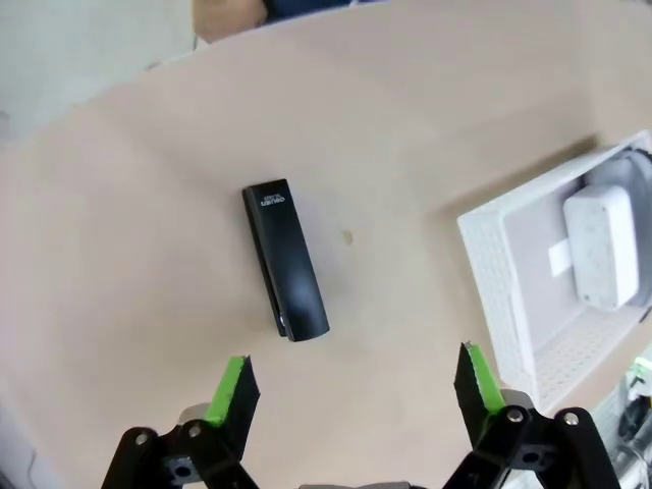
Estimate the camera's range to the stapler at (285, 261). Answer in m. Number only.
0.243
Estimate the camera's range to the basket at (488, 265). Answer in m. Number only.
0.304
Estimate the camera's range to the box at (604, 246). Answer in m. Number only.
0.312
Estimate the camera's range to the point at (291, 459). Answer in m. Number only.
0.311
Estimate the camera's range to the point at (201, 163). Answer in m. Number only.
0.269
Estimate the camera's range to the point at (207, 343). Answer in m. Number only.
0.283
